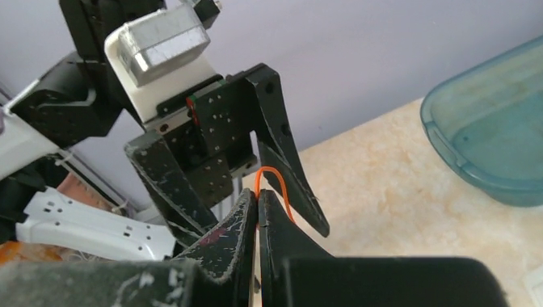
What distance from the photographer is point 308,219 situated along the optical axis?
0.256m

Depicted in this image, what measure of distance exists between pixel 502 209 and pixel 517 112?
19.3cm

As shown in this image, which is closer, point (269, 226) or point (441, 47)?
point (269, 226)

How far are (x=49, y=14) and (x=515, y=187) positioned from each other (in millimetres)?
729

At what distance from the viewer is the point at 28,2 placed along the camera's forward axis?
558 millimetres

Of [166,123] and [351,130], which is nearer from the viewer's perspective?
[166,123]

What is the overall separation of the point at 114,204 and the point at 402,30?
2.422 feet

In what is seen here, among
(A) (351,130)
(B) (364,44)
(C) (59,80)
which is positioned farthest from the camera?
(A) (351,130)

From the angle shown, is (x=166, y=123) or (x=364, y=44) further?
(x=364, y=44)

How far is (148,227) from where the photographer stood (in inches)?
19.71

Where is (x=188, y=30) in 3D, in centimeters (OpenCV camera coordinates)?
(-4.4, -6.5, 18.2)

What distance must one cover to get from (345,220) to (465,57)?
16.88 inches

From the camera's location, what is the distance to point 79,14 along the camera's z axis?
24.7cm

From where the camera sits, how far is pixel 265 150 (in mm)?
255

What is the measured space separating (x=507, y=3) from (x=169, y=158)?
0.727m

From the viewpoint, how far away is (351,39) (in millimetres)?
662

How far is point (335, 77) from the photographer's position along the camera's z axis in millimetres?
707

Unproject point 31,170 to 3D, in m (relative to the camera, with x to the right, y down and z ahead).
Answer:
(-0.319, 0.023, 0.460)

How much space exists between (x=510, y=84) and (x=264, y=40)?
0.450m

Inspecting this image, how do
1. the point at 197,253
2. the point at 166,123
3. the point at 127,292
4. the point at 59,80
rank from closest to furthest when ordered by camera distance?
the point at 127,292 → the point at 197,253 → the point at 166,123 → the point at 59,80

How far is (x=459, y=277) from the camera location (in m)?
0.033

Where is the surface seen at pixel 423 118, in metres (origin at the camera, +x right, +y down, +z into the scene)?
(0.241, -0.056, 0.555)

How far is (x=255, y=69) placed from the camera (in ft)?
0.754
